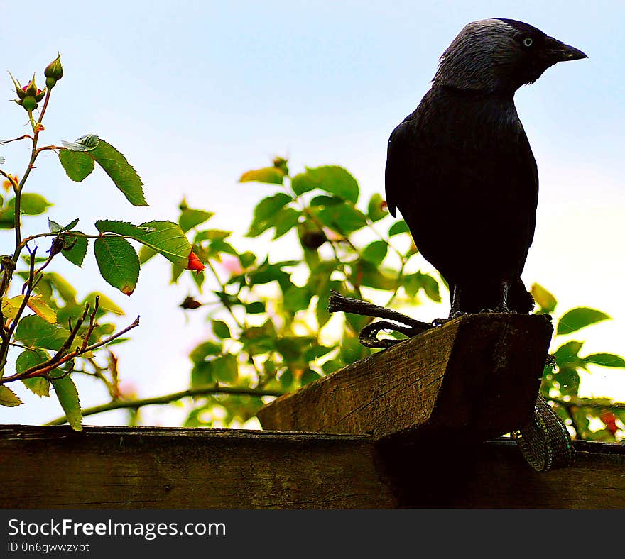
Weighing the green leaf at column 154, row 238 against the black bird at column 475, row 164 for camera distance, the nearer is the green leaf.
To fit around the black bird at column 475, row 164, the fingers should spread 0.148 metres.
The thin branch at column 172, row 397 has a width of 0.006 metres.
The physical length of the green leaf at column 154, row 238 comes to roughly 0.065 metres.
